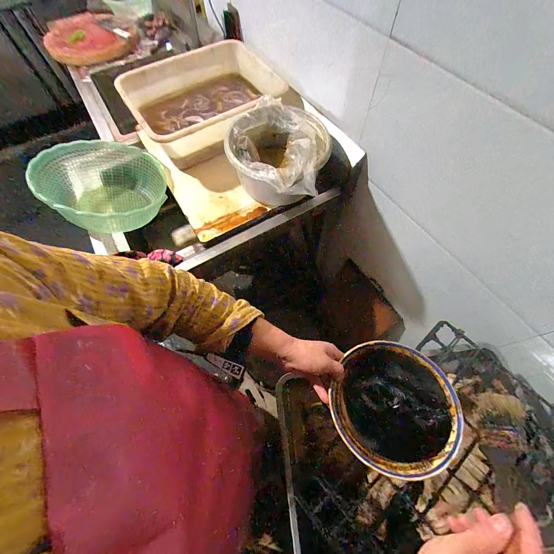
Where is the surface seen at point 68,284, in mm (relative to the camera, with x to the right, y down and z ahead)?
(-182, 7, 231)

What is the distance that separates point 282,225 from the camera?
0.777 metres

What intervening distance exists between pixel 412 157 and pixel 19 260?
806 mm

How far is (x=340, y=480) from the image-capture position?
0.490 meters

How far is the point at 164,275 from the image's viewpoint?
363mm

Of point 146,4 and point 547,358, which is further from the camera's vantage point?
point 146,4

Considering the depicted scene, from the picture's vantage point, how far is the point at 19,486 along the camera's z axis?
0.423 ft

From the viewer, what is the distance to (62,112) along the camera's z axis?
1585mm

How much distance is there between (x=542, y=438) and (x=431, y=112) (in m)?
0.710

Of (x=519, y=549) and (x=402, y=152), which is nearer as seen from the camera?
(x=519, y=549)

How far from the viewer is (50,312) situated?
0.656 feet

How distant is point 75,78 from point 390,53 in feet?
4.013

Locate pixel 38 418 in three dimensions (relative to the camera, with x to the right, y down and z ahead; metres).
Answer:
(-0.131, 0.078, 0.145)

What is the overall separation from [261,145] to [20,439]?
842 mm

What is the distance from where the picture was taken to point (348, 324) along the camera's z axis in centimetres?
100.3

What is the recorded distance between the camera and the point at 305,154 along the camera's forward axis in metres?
0.609

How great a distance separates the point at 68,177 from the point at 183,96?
45.2 cm

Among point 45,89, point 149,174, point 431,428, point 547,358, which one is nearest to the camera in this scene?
point 431,428

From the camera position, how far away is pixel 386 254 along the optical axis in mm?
910

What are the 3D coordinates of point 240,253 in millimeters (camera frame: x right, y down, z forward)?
(-106, -68, 762)

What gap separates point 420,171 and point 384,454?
67.7cm

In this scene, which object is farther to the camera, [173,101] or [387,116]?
[173,101]

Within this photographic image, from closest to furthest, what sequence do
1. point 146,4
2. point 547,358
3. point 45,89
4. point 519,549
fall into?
point 519,549
point 547,358
point 146,4
point 45,89
